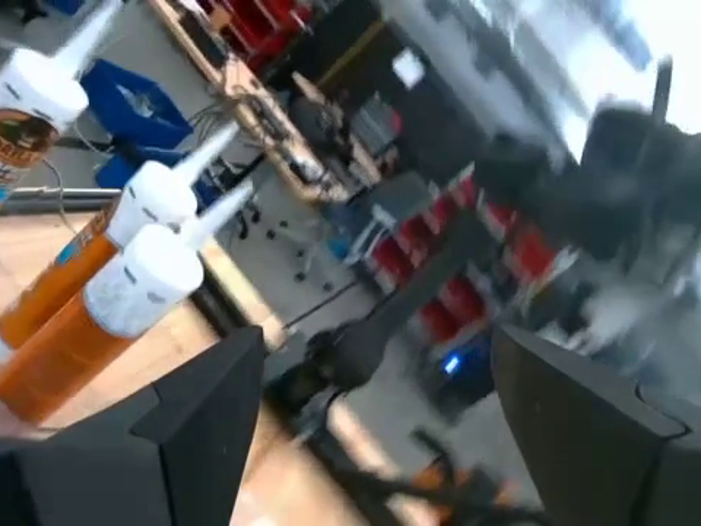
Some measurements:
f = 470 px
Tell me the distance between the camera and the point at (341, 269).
14 ft
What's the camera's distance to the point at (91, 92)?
9 ft
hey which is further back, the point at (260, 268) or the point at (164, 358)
The point at (260, 268)
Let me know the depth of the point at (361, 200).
12 ft
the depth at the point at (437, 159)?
16 ft
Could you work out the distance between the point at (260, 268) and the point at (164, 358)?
9 ft
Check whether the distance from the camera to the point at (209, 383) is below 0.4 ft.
Yes
